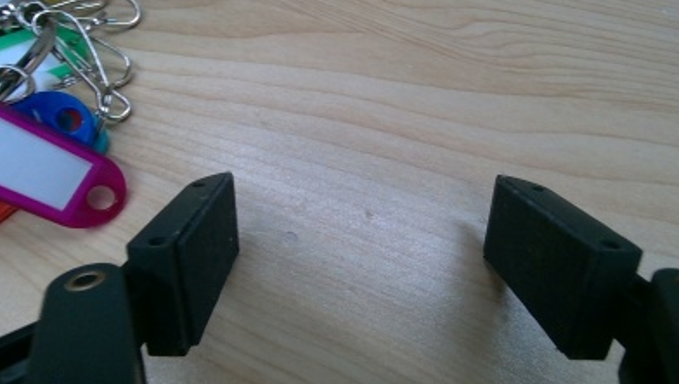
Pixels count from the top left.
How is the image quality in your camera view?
Slightly soft and grainy, but clear enough
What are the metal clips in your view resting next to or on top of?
On top of colourful plastic tags
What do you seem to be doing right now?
My open, empty gripper is held over a wooden surface, perhaps about to pick something up.
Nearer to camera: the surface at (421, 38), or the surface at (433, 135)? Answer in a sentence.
Of the surface at (421, 38) and the surface at (433, 135), the lower depth value goes to the surface at (433, 135).
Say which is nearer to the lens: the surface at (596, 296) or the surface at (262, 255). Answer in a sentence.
Between the surface at (596, 296) and the surface at (262, 255), the one that comes first in depth is the surface at (596, 296).
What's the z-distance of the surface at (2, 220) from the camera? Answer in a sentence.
From where the picture was taken, the surface at (2, 220) is about 0.106m away.
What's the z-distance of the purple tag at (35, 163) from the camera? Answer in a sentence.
The estimated depth of the purple tag at (35, 163) from the camera is 0.095m.
